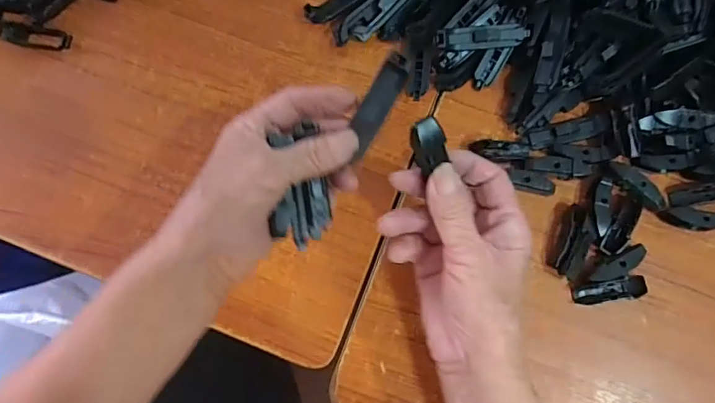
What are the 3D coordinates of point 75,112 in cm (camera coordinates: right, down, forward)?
(-23.8, -7.5, 39.4)

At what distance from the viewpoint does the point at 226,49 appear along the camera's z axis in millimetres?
402

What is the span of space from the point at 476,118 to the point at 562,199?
0.314ft

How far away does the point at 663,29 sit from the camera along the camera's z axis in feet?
1.129

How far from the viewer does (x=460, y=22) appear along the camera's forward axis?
0.384 meters

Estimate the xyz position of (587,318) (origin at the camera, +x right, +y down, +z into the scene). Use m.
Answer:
(0.174, 0.089, 0.354)

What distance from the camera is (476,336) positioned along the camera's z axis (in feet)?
0.804

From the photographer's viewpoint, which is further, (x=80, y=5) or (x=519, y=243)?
(x=80, y=5)

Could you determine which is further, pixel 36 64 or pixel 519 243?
pixel 36 64

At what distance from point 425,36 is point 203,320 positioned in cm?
27.0

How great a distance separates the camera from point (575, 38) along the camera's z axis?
14.12 inches

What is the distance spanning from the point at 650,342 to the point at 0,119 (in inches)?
21.61

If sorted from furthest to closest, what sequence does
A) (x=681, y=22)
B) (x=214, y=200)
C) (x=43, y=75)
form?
(x=43, y=75)
(x=681, y=22)
(x=214, y=200)

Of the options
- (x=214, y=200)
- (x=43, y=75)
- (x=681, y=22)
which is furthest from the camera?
(x=43, y=75)

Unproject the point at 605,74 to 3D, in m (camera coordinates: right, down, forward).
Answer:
(0.191, -0.098, 0.361)

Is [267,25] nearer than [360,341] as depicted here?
No

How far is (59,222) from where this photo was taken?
369 mm

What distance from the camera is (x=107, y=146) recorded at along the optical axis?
38.6 centimetres

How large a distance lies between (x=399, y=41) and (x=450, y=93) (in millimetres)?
63

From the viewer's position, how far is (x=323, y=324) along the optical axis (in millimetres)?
351

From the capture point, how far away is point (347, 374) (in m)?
0.340

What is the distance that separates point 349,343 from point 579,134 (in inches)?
9.95
